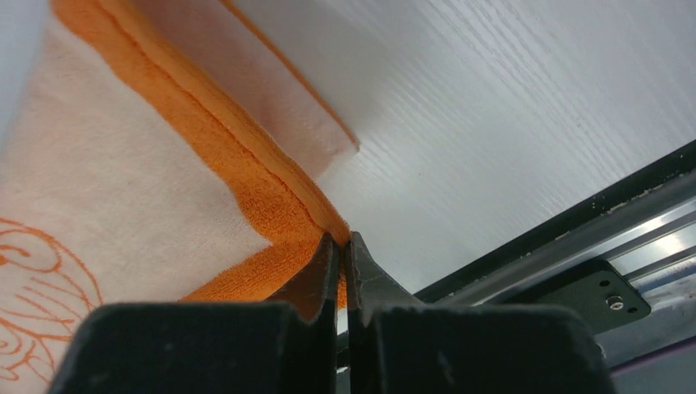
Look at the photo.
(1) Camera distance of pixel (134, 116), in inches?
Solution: Approx. 7.9 inches.
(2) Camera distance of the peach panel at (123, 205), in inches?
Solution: Approx. 9.5 inches.
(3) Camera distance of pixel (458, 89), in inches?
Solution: Approx. 7.0 inches.
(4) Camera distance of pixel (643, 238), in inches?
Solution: Approx. 8.9 inches.
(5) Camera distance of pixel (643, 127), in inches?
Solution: Approx. 7.2 inches.
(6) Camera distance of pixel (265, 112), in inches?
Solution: Approx. 7.7 inches.
